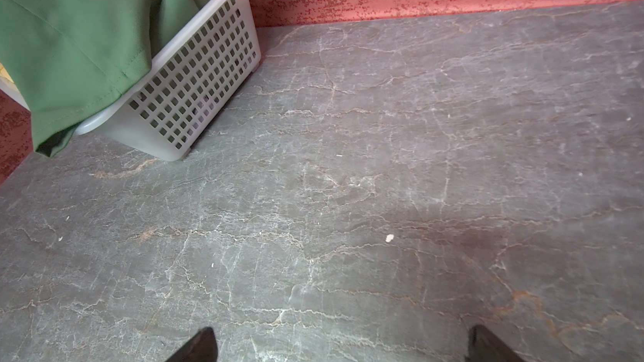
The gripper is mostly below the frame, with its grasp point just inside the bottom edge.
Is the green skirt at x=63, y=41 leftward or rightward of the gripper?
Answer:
left
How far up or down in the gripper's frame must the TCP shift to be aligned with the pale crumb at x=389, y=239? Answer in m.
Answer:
down by 0.038
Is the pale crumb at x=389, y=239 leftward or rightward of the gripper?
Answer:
right
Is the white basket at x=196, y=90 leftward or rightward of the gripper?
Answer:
left
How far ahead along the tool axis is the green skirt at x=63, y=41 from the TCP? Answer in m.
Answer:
0.199
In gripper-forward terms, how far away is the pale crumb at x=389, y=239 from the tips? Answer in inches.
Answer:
4.6
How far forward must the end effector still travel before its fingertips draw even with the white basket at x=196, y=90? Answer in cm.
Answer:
25.9
